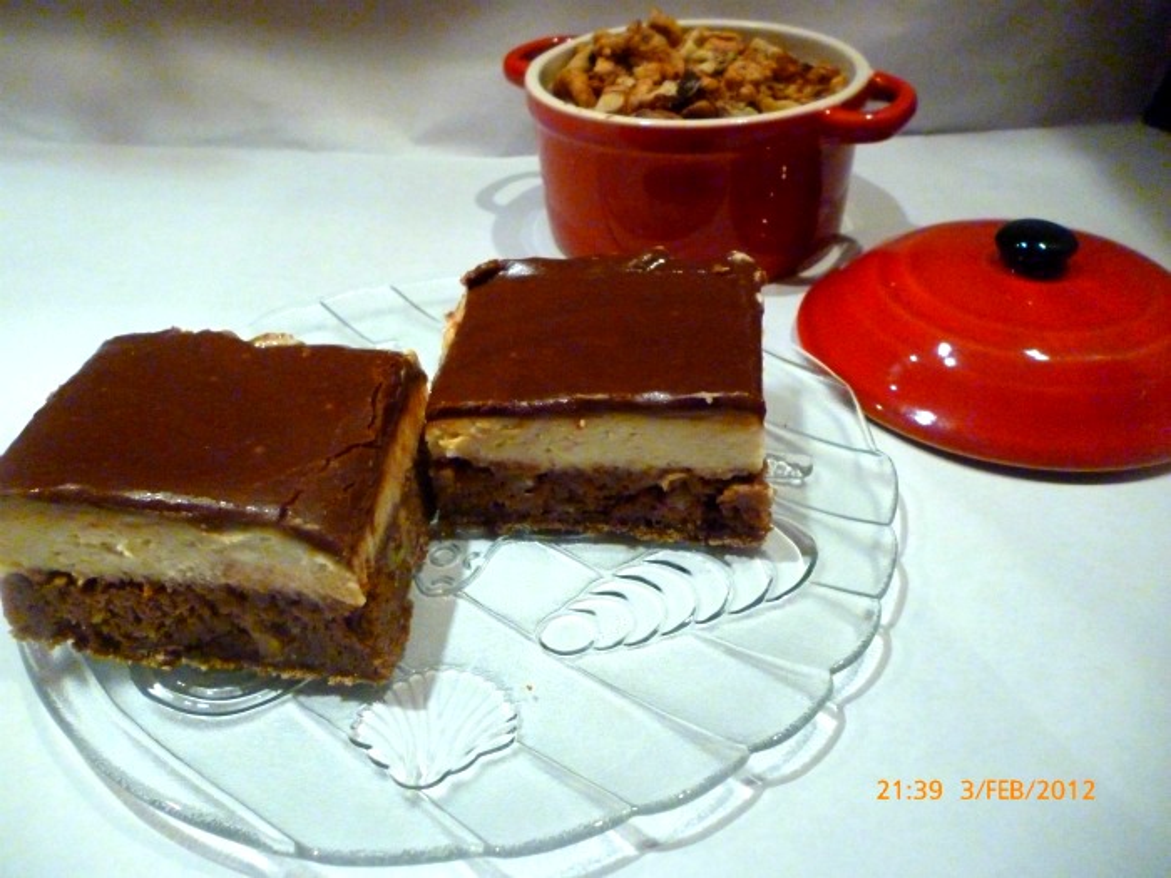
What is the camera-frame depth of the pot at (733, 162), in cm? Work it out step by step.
Edge pixels: (502, 65), (914, 116)
True span parallel to the image plane: about 13.1 cm
Apparent span = sqrt((914 - 502)^2 + (116 - 65)^2) = 415 px
Focal length: about 950 px
Depth = focal length * true span / apparent span = 950 * 13.1 / 415 = 30.0 cm
